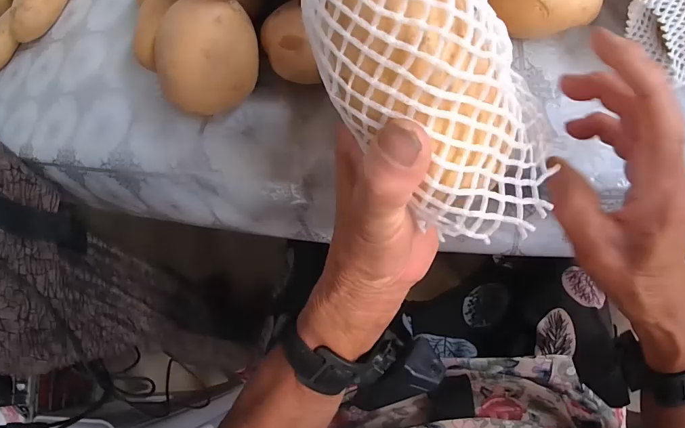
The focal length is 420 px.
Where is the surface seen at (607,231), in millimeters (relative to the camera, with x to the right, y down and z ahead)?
(120, 11, 164)

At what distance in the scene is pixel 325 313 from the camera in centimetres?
22.3

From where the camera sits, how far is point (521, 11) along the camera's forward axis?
237 millimetres

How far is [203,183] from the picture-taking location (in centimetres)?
32.5

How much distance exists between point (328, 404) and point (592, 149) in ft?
0.832

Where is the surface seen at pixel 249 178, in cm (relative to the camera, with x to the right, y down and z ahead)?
(-7.0, -2.6, 30.7)

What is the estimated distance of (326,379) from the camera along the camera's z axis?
24.0 centimetres

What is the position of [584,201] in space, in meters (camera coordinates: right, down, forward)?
(0.110, -0.004, 0.168)

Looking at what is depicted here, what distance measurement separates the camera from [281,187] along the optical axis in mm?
304

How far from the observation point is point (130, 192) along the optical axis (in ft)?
1.192

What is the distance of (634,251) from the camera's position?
0.509ft

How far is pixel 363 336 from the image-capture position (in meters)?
0.235

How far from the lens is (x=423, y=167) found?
15.1 cm

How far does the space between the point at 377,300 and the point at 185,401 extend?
0.665 meters
